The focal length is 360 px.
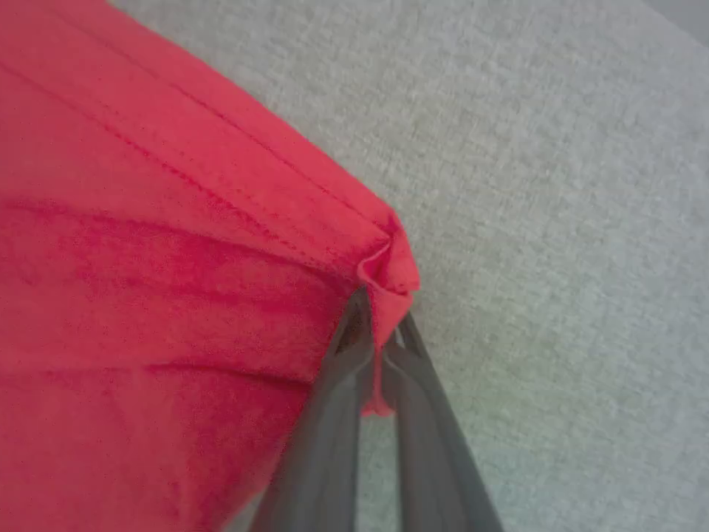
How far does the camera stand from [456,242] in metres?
0.097

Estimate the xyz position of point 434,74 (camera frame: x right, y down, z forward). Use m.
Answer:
(0.021, -0.050, 0.094)

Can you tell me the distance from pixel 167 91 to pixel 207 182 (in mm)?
22

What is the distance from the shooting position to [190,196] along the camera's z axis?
0.084m

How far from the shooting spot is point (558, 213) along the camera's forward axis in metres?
0.101

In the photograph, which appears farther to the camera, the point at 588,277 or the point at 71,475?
the point at 588,277

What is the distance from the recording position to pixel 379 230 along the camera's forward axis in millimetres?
90

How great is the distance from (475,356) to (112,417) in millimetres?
92

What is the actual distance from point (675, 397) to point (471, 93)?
0.115 metres

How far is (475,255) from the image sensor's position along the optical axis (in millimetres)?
98

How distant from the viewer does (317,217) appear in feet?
0.286

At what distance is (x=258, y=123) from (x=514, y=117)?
0.068 m

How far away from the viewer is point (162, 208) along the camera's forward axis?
83 mm

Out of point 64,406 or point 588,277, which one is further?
point 588,277

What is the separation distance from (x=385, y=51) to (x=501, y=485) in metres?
0.126

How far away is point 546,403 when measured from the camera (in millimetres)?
106

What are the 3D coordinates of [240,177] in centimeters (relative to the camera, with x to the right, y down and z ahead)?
(-2.6, -2.1, 8.5)

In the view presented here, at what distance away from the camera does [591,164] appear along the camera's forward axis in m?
0.102

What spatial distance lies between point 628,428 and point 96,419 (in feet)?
0.491

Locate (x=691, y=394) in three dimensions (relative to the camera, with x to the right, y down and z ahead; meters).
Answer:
(0.110, 0.042, 0.114)
